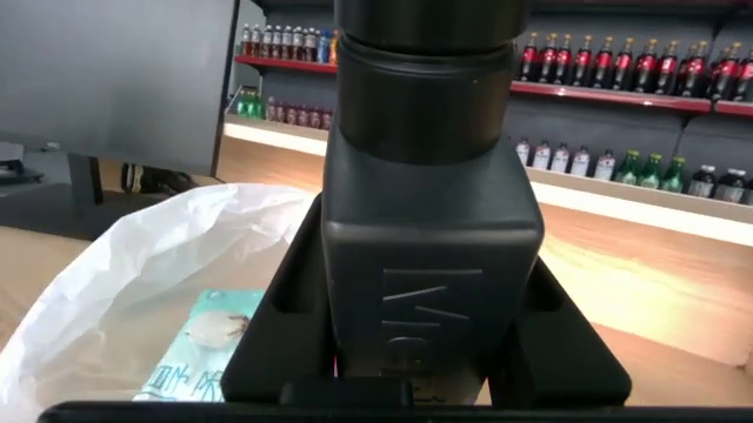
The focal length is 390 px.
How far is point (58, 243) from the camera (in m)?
0.515
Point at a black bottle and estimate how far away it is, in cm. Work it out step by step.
Location: (602, 72)
Edge pixels: (601, 87), (603, 46)
Apparent span = sqrt((603 - 601)^2 + (87 - 46)^2) = 41 px
True span ≈ 17.4 cm
Depth = focal length * true span / apparent span = 390 * 17.4 / 41 = 165.5 cm
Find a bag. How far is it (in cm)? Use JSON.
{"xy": [205, 241], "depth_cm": 28.6}
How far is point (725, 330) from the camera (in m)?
0.401
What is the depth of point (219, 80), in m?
0.536
